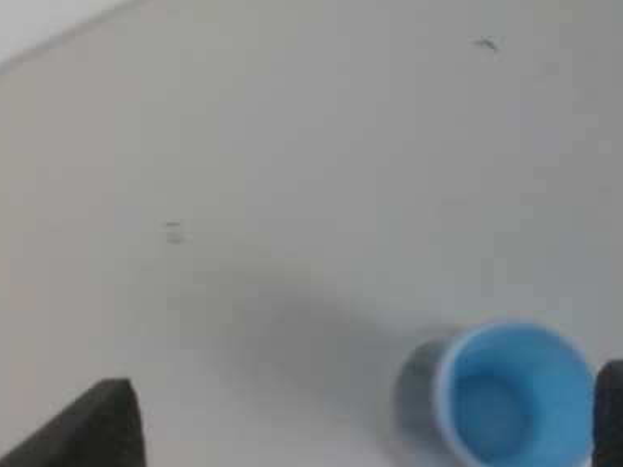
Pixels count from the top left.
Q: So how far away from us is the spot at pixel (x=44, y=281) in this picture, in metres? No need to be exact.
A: 0.43
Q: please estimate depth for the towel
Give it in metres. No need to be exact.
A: not in this picture
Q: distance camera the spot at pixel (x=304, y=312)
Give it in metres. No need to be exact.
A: 0.41
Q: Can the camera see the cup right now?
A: yes
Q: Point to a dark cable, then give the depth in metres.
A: not in this picture
